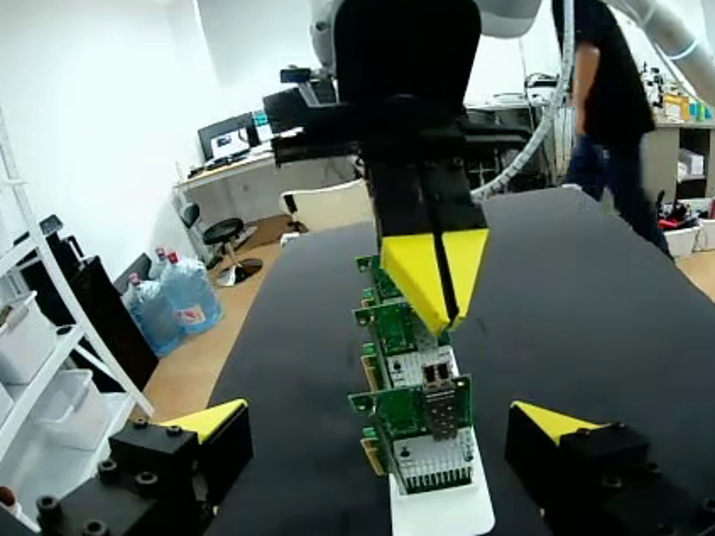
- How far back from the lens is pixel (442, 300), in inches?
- That's 5.3 in.
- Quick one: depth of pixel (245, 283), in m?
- The depth is 2.365 m.
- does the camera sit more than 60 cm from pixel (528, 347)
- no
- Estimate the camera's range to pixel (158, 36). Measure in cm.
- I'd estimate 230.3 cm.
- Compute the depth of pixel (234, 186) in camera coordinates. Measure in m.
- 3.162 m from the camera.
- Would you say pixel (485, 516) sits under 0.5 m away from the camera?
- yes
